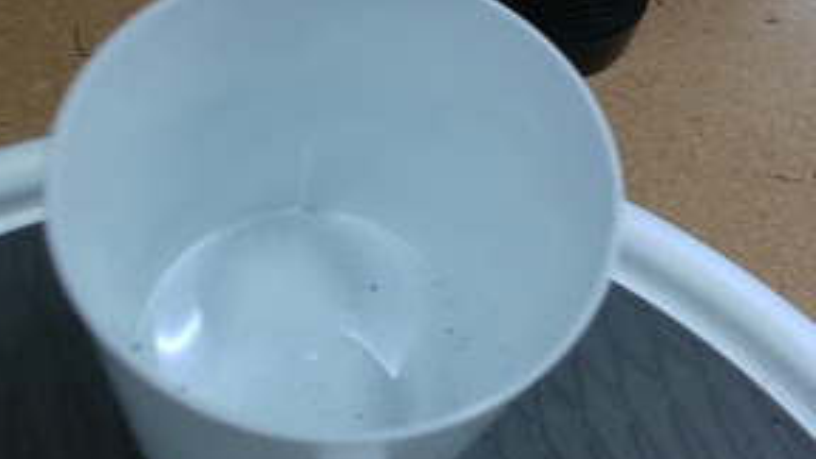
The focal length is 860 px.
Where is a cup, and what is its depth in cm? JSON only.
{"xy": [332, 191], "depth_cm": 17.8}
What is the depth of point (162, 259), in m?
0.167
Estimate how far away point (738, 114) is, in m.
0.484
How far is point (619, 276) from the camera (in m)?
0.200
